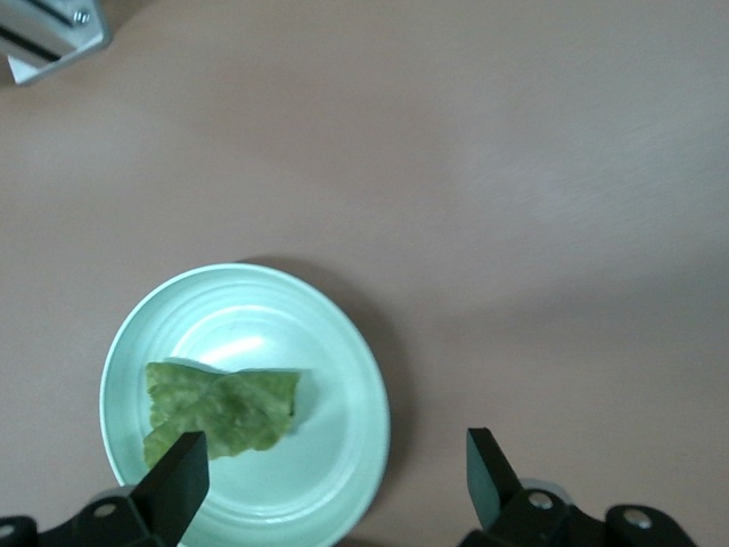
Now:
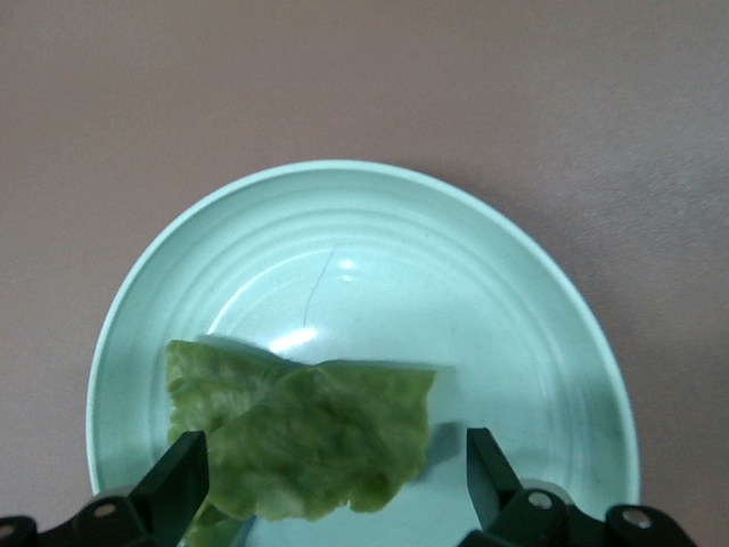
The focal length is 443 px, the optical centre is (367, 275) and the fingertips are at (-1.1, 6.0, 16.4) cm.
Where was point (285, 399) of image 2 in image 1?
[217, 393]
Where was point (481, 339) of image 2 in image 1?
[324, 355]
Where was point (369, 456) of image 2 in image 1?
[262, 421]
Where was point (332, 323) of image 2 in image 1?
[243, 348]
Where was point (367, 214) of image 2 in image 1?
[259, 287]
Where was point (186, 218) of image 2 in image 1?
[155, 292]
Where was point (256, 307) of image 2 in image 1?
[199, 340]
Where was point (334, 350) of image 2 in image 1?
[244, 363]
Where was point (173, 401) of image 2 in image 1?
[152, 398]
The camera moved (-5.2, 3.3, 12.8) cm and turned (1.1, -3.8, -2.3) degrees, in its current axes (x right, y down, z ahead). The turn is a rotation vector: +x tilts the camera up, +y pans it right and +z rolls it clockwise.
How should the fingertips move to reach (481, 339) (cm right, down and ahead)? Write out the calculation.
In image 1: (324, 355)
Lens distortion: small
Without the rotation = (324, 355) rotated by (-1.1, 3.8, 2.3) degrees = (350, 362)
Parallax in x = 350 - 481 = -131 px
Pixels from centre = 350 - 367 = -17 px
Depth = (focal length · move right - pixels from centre · move ahead) / parallax = (443 · (-5.2) - (-17) · 12.8) / (-131) = (-2303.6 - (-217.6)) / (-131) = -2086 / (-131) = 15.9 cm
Right of the camera = (x - centre x) · depth / focal length = (481 - 367) · 15.9 / 443 = 4.1 cm
Down from the camera = (y - centre y) · depth / focal length = (339 - 275) · 15.9 / 443 = 2.3 cm
Offset = (right, down, depth) - fingertips = (4.1, 2.3, 15.9) - (-1.1, 6.0, 16.4) = (5.2, -3.7, -0.5) cm
Is that point where the fingertips would close? no
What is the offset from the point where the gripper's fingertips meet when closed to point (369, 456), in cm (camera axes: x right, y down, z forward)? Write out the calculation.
In image 1: (262, 421)
Lens distortion: small
Without the rotation = (262, 421) rotated by (-1.1, 3.8, 2.3) degrees = (286, 425)
Parallax in x = 286 - 369 = -83 px
Pixels from centre = 286 - 367 = -81 px
Depth = (focal length · move right - pixels from centre · move ahead) / parallax = (443 · (-5.2) - (-81) · 12.8) / (-83) = (-2303.6 - (-1036.8)) / (-83) = -1266.8 / (-83) = 15.3 cm
Right of the camera = (x - centre x) · depth / focal length = (369 - 367) · 15.3 / 443 = 0.1 cm
Down from the camera = (y - centre y) · depth / focal length = (456 - 275) · 15.3 / 443 = 6.3 cm
Offset = (right, down, depth) - fingertips = (0.1, 6.3, 15.3) - (-1.1, 6.0, 16.4) = (1.2, 0.3, -1.1) cm
Is that point where the fingertips would close? yes
